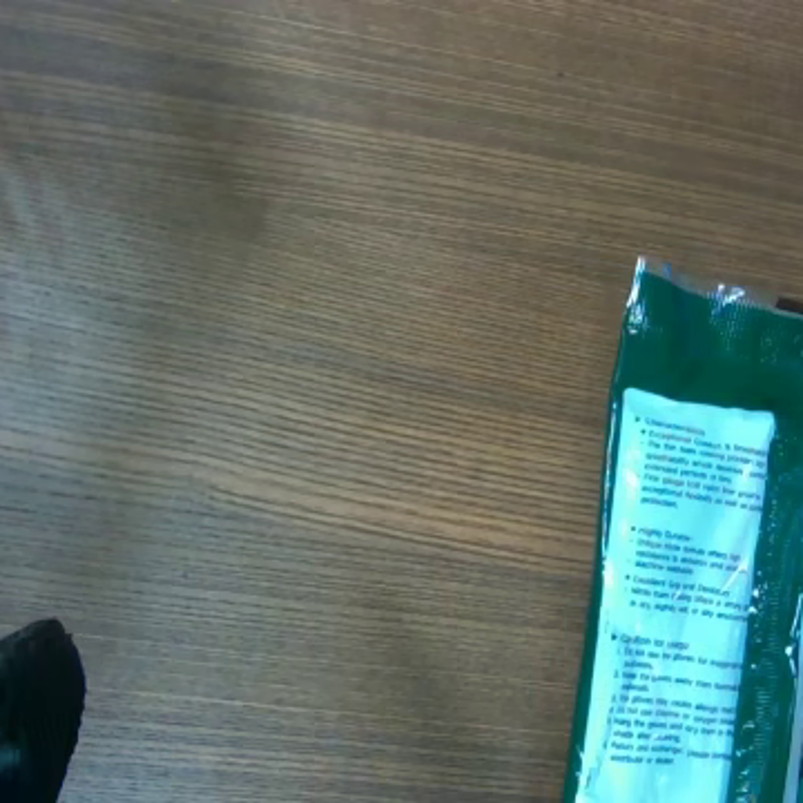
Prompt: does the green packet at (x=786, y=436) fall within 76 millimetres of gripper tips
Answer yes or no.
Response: No.

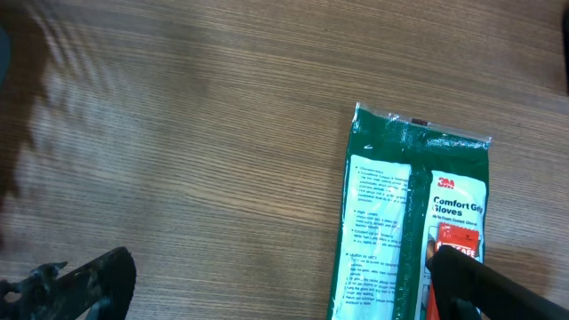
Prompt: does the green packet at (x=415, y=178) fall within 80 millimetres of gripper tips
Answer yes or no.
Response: No.

